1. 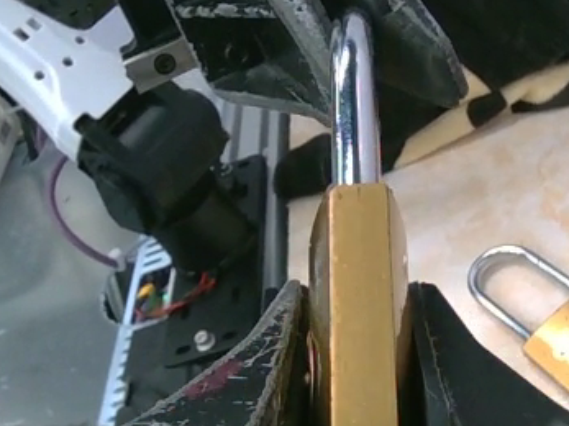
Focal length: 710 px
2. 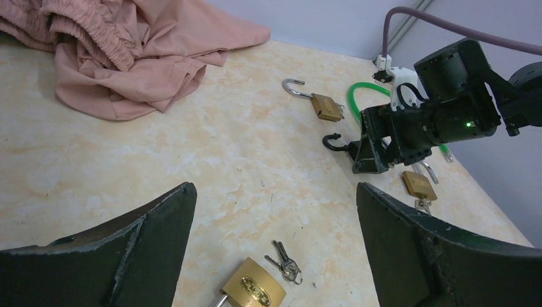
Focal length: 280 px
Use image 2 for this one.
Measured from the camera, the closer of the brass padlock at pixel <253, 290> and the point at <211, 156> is the brass padlock at pixel <253, 290>.
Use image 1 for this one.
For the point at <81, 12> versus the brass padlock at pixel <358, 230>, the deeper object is the point at <81, 12>.
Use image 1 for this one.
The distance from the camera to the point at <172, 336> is five hundred ten millimetres.
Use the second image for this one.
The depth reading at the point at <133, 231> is eighty-four millimetres.
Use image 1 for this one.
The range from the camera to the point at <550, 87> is four hundred eighty-eight millimetres.
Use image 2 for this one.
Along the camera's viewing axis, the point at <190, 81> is four hundred thirty-five millimetres out.
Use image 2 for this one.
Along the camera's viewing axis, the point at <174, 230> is one hundred seventeen millimetres out.
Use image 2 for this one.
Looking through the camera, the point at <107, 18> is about three hundred twenty-five millimetres away.
